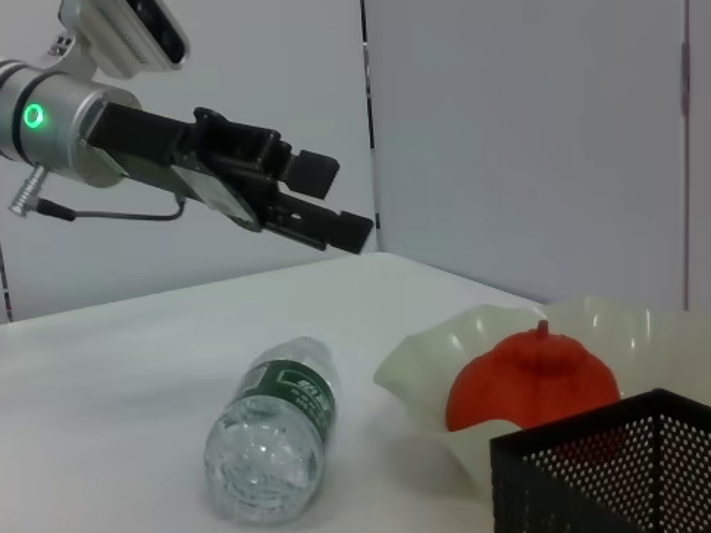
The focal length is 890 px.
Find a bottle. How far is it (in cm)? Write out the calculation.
Position in the image: (269, 444)
Endpoints: (218, 419), (329, 443)
Size in the image = sqrt((329 - 218)^2 + (443 - 419)^2) = 114 px
Physical size: about 5.9 cm
Distance = focal length * physical size / size in the image = 890 * 5.9 / 114 = 46.1 cm
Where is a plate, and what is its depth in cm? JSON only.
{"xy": [426, 366], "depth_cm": 51.5}
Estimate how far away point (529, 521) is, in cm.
26.8
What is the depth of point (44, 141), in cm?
49.9
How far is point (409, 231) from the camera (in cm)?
93.5
